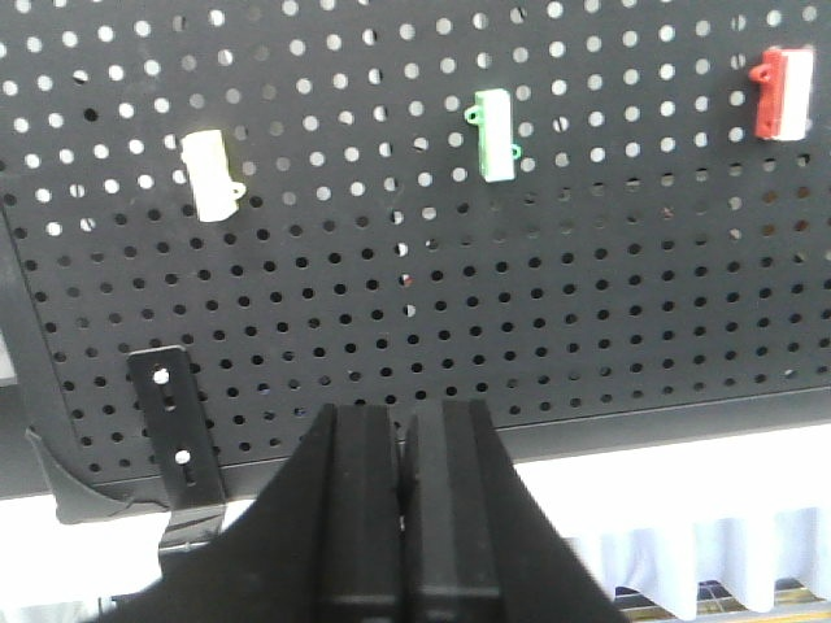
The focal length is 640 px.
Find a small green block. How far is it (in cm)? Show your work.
Position in the image: (494, 130)
Edge pixels: (486, 89), (496, 181)
Size in the image = √((496 - 486)² + (181 - 89)²) = 93 px
Physical size ≈ 4.0 cm
Depth = focal length × physical size / size in the image = 640 × 4.0 / 93 = 27.5 cm
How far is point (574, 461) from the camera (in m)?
0.342
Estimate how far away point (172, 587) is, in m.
0.063
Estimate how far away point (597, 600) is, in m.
0.064
